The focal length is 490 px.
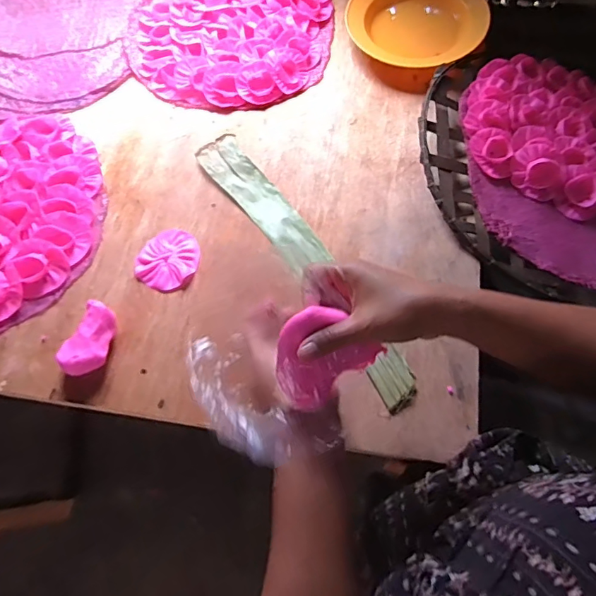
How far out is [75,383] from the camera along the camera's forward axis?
1.947 feet

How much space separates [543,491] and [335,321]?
18.4cm

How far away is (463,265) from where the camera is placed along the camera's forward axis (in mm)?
566

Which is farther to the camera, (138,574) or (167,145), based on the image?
(138,574)

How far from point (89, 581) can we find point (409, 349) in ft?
3.98

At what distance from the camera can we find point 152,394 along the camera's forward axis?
564mm

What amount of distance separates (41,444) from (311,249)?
1.24 metres

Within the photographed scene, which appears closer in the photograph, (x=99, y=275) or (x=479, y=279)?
(x=479, y=279)

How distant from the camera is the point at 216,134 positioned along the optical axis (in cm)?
68.2

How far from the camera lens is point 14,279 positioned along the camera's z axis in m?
0.62

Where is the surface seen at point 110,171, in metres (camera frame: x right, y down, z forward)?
(-0.252, -0.180, 0.673)

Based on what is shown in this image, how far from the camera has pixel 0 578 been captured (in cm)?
147.1

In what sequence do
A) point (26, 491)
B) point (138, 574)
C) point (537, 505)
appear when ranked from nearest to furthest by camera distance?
point (537, 505), point (138, 574), point (26, 491)

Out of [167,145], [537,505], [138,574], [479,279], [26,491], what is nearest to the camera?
[537,505]

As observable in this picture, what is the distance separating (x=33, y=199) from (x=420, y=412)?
53.3cm

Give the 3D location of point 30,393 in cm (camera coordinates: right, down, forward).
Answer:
(-28.2, 9.1, 59.3)

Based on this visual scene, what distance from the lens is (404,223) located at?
59.6 cm

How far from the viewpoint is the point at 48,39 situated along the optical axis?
0.76 metres

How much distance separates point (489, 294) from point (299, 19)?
0.58 m

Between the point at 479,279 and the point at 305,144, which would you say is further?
the point at 305,144

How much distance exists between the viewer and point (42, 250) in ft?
2.04

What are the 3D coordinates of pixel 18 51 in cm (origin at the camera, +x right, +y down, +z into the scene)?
(-43.8, -39.5, 75.5)

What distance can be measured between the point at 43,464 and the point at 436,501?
4.418 ft
